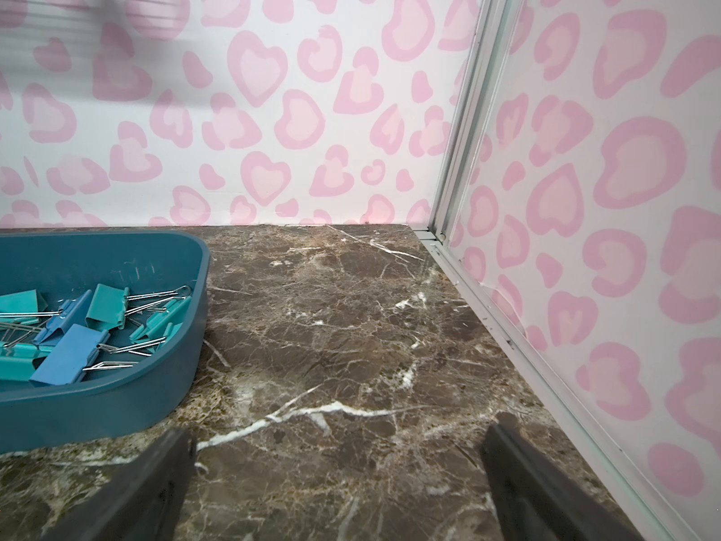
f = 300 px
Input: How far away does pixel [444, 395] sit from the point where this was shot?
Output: From where the picture was taken, pixel [444, 395] is about 9.9 inches away.
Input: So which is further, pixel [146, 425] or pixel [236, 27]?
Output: Out of pixel [146, 425] and pixel [236, 27], the one further from the camera is pixel [236, 27].
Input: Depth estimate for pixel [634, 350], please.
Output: The depth of pixel [634, 350] is 11.4 inches.
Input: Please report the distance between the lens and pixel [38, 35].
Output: The scene depth at pixel [38, 35] is 12.1 inches.
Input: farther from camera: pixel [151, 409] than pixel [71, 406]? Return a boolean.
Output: True
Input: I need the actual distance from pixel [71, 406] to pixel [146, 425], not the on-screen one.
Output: The actual distance between pixel [71, 406] and pixel [146, 425] is close to 1.9 inches.
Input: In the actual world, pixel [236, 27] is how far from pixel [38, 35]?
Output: Pixel [236, 27] and pixel [38, 35] are 8.5 inches apart.
